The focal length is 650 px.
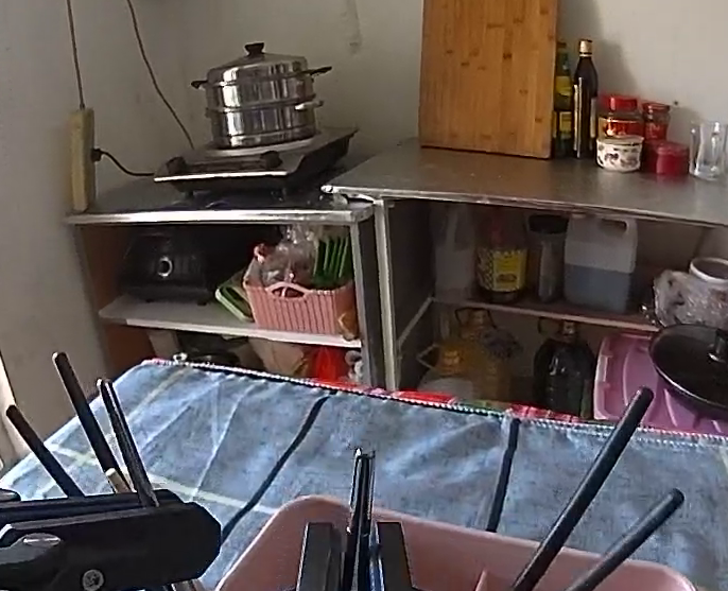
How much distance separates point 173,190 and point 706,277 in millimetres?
1182

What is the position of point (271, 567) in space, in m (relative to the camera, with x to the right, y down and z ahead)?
(-0.032, 0.094, 0.211)

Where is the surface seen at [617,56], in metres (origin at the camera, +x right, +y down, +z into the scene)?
(0.560, -0.546, 1.317)

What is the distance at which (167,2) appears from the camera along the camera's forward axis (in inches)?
62.54

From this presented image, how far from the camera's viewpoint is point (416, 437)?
0.484 metres

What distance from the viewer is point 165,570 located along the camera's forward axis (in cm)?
13.3

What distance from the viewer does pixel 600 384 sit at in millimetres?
1251

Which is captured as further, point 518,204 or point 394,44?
point 394,44

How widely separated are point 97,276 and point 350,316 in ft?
2.149

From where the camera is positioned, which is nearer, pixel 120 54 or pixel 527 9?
pixel 527 9

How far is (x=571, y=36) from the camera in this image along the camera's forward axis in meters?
1.342

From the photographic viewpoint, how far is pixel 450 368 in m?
1.445

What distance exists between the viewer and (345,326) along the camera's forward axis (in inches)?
50.21

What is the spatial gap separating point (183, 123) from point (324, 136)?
52.1cm

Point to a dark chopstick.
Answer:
(358, 508)

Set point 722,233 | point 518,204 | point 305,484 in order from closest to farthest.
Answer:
point 305,484 → point 518,204 → point 722,233

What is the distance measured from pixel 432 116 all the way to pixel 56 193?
2.854 feet

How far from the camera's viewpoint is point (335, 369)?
1.548m
